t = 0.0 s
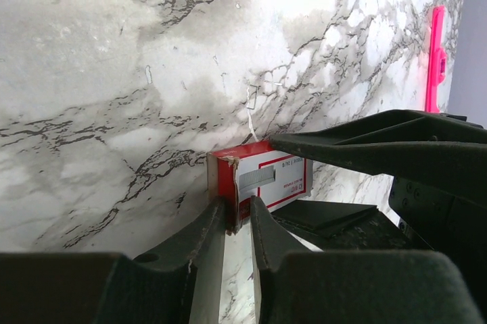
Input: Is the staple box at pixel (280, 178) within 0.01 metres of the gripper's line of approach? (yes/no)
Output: no
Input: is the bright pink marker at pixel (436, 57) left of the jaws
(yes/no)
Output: no
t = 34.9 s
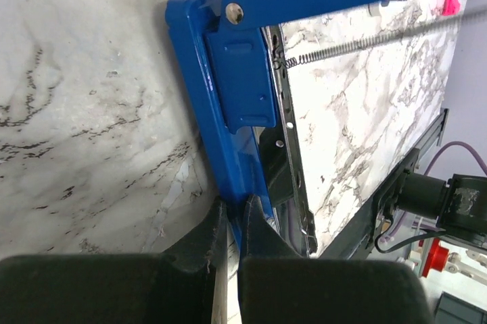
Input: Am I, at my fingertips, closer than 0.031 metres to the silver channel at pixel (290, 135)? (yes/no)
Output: no
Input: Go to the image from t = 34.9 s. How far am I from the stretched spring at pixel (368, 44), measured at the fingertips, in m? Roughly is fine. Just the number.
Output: 0.17
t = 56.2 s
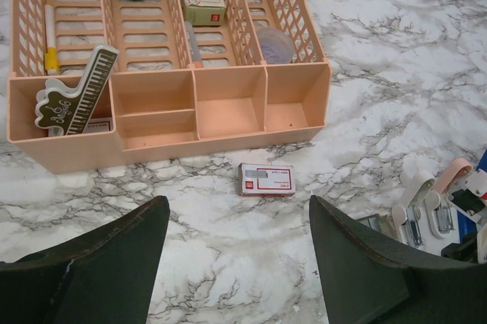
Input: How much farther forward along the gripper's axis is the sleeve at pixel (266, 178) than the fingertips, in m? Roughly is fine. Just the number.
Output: 0.14
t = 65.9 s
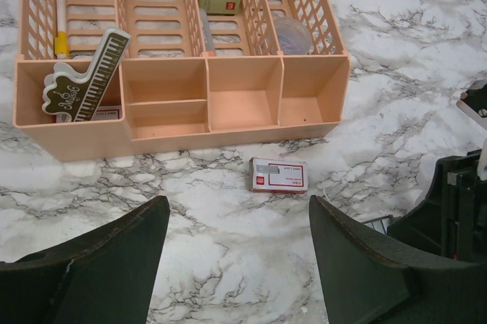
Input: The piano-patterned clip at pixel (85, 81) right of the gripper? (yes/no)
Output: no
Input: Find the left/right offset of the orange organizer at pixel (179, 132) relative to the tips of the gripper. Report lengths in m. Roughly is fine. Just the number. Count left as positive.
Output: +0.08
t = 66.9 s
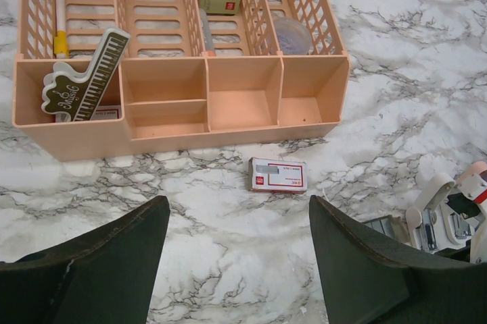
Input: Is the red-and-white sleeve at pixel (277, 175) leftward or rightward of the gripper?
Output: right
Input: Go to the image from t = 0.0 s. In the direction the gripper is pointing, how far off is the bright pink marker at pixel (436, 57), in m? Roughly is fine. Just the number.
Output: 0.29
